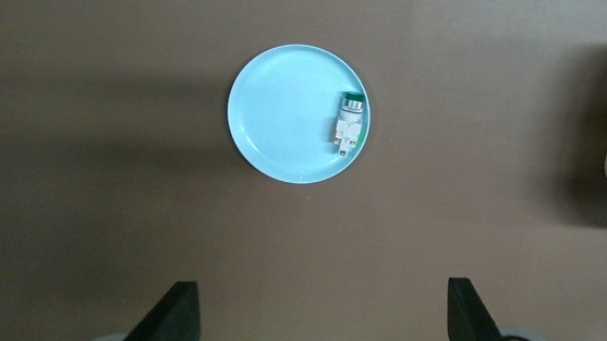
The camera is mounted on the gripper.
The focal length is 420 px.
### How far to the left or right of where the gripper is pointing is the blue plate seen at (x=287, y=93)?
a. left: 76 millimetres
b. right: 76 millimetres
a

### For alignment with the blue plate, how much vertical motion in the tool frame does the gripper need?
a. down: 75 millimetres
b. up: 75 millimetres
b

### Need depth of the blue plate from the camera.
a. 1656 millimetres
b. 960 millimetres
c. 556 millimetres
c

